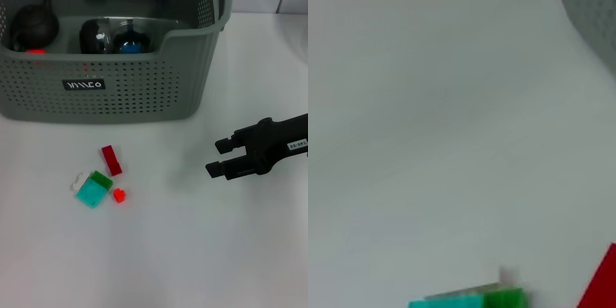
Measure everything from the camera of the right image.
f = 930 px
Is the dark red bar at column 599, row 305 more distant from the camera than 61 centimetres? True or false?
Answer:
False.
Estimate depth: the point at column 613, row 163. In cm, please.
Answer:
Approximately 39.0 centimetres.
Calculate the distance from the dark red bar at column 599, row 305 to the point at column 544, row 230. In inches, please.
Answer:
Approximately 2.3 inches.
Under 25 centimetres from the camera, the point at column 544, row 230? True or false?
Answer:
False.
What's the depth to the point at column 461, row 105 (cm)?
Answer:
Approximately 46.2 centimetres.
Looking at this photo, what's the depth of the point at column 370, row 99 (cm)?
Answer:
Approximately 49.7 centimetres.
